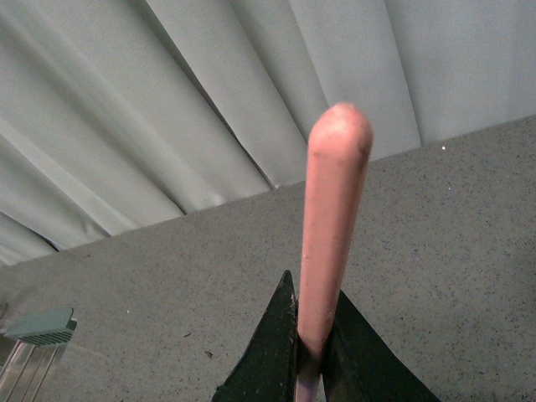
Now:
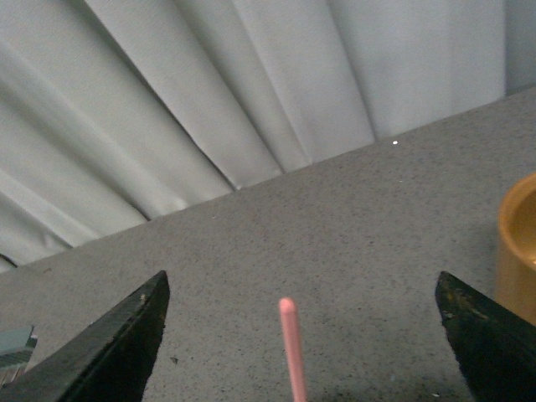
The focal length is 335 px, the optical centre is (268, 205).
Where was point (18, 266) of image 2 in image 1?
[59, 251]
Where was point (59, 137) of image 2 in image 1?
[105, 130]
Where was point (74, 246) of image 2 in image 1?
[113, 235]
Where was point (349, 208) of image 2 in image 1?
[392, 214]
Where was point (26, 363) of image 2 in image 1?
[65, 343]
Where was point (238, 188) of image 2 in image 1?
[276, 186]
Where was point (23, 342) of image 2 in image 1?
[63, 323]
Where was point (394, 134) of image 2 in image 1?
[443, 139]
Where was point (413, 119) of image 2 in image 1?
[464, 124]
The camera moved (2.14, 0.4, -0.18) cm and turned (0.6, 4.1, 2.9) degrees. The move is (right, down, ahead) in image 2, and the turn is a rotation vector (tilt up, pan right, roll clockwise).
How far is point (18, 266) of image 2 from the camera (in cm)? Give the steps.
Match in image 1: (59, 251)
Lens distortion: small
Without the rotation = (59, 251) rotated by (-0.6, -4.1, -2.9) degrees = (27, 269)
Disparity in x = 27 - 18 = 9 px, too small to triangulate
Depth by eye: about 72.4 cm
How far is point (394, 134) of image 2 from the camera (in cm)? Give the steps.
Match in image 1: (443, 139)
Lens distortion: small
Without the rotation = (443, 139) rotated by (-0.6, -4.1, -2.9) degrees = (410, 137)
Disparity in x = 410 - 394 = 16 px
Pixels from centre = 410 - 268 = 142 px
Depth = (focal length * move right - pixels from centre * move ahead) / disparity = (335 * 2.14 - 142 * (-0.18)) / 16 = (716.9 - (-25.56)) / 16 = 742.46 / 16 = 46.4 cm
